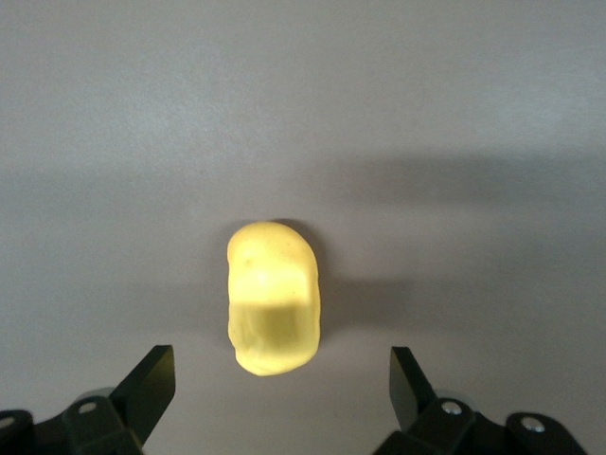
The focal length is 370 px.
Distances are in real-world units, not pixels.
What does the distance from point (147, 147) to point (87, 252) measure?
8.6 cm

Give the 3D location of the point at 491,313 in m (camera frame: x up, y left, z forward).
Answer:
(-0.052, -0.119, 0.234)

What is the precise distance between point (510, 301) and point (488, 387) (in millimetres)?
62

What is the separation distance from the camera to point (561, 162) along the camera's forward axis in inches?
8.34

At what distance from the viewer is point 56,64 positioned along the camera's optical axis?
22.4 centimetres

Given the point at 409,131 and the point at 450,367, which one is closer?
the point at 409,131

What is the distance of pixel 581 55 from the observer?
200 mm

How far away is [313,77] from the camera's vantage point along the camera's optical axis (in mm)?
214

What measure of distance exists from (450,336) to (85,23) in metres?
0.299

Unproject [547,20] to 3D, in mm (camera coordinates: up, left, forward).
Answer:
(114, -131, 198)

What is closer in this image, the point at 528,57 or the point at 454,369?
the point at 528,57

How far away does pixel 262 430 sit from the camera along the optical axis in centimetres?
26.7

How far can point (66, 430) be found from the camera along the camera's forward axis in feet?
0.318

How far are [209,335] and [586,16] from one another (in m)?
0.293

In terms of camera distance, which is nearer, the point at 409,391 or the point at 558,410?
the point at 409,391

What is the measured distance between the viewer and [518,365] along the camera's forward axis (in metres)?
0.240

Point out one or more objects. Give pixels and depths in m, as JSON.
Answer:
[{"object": "potato", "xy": [272, 299], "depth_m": 0.200}]

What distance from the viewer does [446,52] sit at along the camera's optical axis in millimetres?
205
